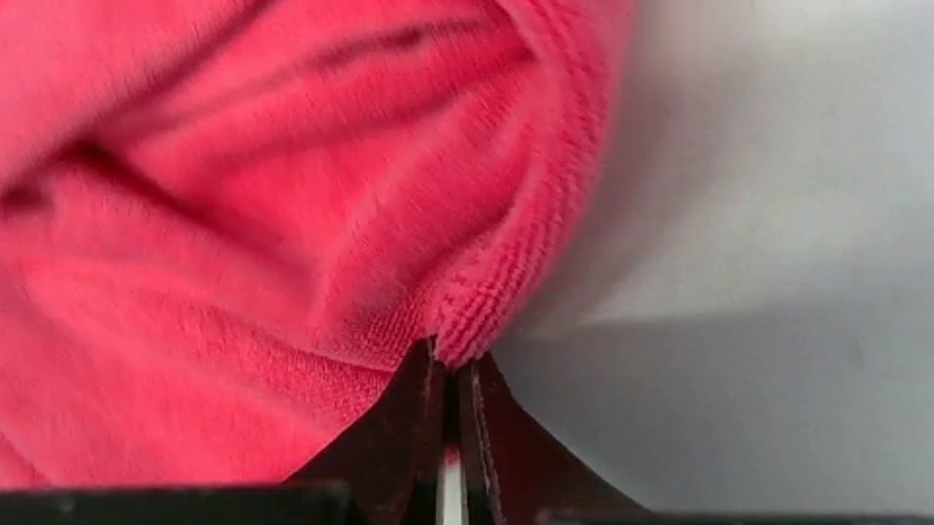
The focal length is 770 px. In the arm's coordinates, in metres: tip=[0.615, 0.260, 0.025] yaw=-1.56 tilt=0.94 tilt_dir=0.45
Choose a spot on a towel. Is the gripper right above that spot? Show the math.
Towel: at (218, 84)
Where the gripper would land: (459, 357)
Error right in the picture: about -0.037 m
Error up in the picture: about 0.052 m
Picture right, in the arm's axes = (cos(yaw), sin(yaw)) = (cos(-1.56), sin(-1.56)) = (0.011, -1.000)
Picture up, in the arm's axes = (-sin(yaw), cos(yaw)) = (1.000, 0.011)
Move = error right * picture right + error up * picture up = -0.037 * (0.011, -1.000) + 0.052 * (1.000, 0.011) = (0.052, 0.038) m
New position = tip + move = (0.615, 0.260) + (0.052, 0.038) = (0.667, 0.298) m
Length of the move = sqrt(0.052^2 + 0.038^2) = 0.064 m
Lined up (within 0.02 m)? 0.064 >= 0.02, so no
